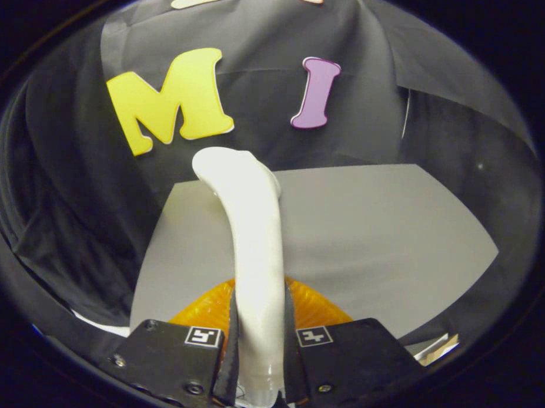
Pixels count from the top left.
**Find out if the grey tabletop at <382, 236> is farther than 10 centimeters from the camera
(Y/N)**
Y

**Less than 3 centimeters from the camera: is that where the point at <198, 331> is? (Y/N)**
N

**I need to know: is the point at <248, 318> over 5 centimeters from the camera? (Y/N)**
Y

